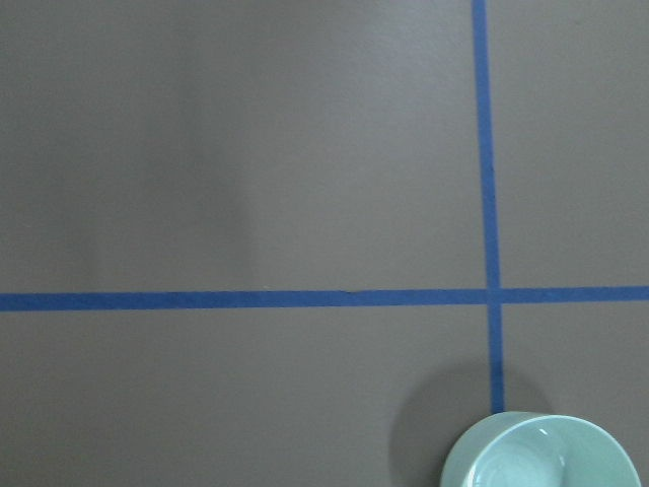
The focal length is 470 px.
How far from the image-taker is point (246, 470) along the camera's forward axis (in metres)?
0.282

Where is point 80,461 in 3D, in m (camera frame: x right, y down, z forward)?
(-0.139, 0.123, 0.267)

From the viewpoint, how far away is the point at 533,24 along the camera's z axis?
1.034 ft

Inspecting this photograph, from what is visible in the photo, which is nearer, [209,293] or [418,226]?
[209,293]

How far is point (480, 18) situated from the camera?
31.0 centimetres

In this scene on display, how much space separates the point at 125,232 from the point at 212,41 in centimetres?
12.5

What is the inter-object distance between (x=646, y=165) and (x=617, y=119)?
3.9cm

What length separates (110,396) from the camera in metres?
0.270

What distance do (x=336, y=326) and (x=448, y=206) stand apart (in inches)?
4.16

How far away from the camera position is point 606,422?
0.320 metres

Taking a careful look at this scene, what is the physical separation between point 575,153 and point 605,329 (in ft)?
0.399

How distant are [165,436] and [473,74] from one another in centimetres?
29.5

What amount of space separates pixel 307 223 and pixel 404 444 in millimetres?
152

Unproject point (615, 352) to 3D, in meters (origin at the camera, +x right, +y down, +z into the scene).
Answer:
(0.200, 0.074, 0.322)

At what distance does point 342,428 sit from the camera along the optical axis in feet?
0.955

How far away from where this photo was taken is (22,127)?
0.264 metres

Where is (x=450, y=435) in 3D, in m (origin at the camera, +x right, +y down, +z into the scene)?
(0.081, 0.122, 0.302)

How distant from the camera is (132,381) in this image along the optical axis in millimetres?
272

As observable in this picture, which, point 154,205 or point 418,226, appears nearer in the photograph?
point 154,205

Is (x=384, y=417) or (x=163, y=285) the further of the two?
(x=384, y=417)

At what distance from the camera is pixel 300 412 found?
0.287m
